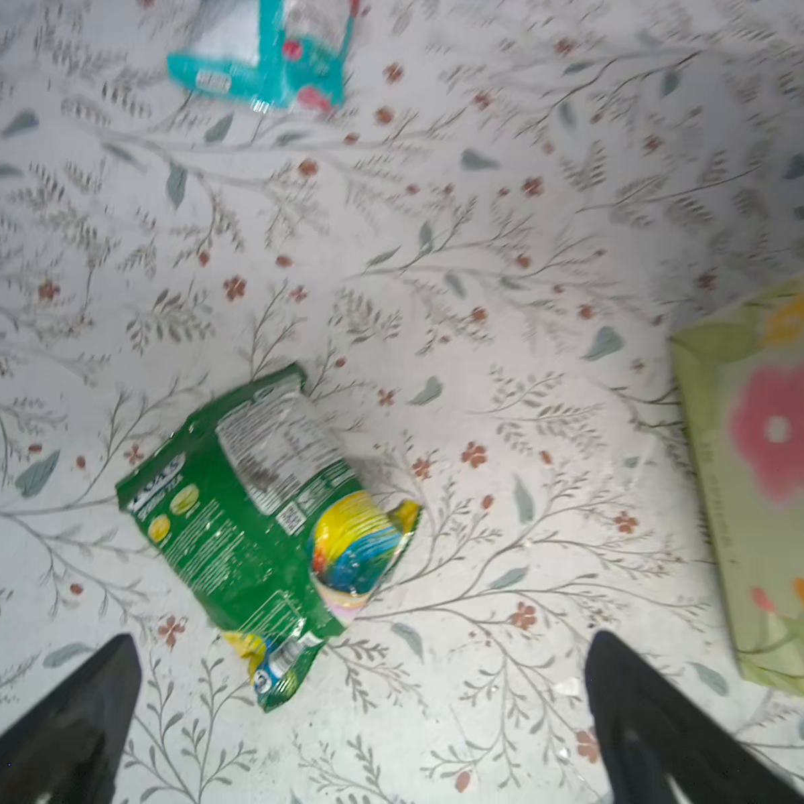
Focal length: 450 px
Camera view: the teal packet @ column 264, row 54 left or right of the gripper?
left
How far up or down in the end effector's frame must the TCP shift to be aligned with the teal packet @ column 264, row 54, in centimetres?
15.3 cm up
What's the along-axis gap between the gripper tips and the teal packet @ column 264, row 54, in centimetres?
about 34.0 cm
